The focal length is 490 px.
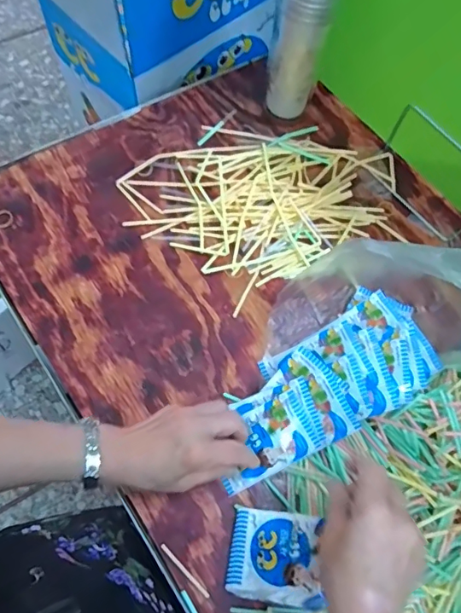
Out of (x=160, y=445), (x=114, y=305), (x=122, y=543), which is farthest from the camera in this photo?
(x=114, y=305)

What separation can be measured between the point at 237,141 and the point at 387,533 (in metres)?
0.488

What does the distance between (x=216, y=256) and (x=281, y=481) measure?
259 millimetres

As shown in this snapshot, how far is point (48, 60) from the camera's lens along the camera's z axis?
1.506 metres

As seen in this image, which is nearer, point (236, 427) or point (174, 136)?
point (236, 427)

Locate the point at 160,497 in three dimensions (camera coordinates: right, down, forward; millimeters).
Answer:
(-68, 184, 456)

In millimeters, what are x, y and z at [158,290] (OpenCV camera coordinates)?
(-81, -17, 558)

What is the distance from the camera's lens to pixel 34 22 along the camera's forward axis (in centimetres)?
157.1

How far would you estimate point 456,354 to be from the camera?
0.518 meters

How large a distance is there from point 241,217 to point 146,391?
0.759ft

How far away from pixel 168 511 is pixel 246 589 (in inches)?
3.91

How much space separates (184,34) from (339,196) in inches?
12.03

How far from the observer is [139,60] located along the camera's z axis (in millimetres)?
671

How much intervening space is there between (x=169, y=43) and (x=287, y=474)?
56.8 centimetres

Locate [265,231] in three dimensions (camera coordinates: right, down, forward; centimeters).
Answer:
(4.1, -8.6, 58.3)

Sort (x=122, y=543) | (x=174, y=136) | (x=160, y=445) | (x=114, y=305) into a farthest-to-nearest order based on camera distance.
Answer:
(x=174, y=136)
(x=114, y=305)
(x=122, y=543)
(x=160, y=445)

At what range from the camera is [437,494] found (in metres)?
0.422

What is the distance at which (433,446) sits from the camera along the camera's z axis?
455mm

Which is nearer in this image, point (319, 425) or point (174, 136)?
point (319, 425)

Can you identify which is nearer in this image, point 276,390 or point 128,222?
point 276,390

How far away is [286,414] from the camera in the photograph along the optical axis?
0.455m

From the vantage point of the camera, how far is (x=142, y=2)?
60.7 cm

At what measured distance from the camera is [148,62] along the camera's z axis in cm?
68.3
